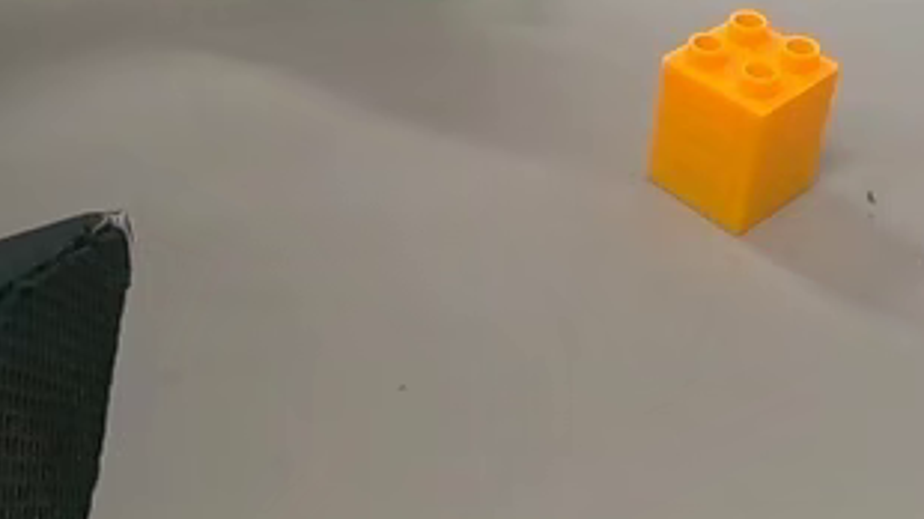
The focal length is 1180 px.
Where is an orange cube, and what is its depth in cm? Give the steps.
Position in the image: (746, 93)
Endpoints: (714, 220), (762, 20)
Span in the image = √((762 - 714)² + (220 - 20)²) = 206 px
True span ≈ 5.2 cm
Depth = focal length × true span / span in the image = 1180 × 5.2 / 206 = 29.8 cm
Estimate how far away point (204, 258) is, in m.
0.279
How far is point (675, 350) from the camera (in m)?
0.258
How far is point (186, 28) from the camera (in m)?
0.356
